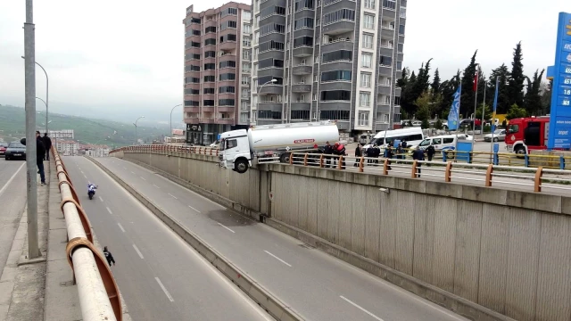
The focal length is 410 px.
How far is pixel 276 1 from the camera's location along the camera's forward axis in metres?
66.3

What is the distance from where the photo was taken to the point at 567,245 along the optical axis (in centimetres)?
969

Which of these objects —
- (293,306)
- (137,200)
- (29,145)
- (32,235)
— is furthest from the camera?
(137,200)

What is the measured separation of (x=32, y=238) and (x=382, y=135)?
41.6 m

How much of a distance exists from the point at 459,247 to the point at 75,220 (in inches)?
425

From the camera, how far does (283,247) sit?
1992 cm

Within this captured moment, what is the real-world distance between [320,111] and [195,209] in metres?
34.1

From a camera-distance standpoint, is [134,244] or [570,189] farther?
[134,244]

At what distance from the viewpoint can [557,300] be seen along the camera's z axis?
383 inches

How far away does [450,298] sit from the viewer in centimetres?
1229

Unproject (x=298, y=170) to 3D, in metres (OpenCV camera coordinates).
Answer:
(0.71, 0.56, 22.44)

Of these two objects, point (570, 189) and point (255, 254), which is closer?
point (570, 189)

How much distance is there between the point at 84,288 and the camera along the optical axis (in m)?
3.29

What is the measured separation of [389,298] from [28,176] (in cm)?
1073

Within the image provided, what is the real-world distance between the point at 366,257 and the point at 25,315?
1358 centimetres

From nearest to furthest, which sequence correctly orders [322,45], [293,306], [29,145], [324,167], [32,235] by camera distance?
1. [32,235]
2. [29,145]
3. [293,306]
4. [324,167]
5. [322,45]

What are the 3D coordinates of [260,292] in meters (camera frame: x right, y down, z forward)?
(-0.79, 4.09, 12.77)

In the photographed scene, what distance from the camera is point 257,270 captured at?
15852mm

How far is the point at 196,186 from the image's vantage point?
38.0 meters

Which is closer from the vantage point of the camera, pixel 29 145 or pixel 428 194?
pixel 29 145

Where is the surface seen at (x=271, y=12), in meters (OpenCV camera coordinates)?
(-2.25, -24.07, 66.88)

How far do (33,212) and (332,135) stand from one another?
20.6m

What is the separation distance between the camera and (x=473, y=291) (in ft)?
38.9
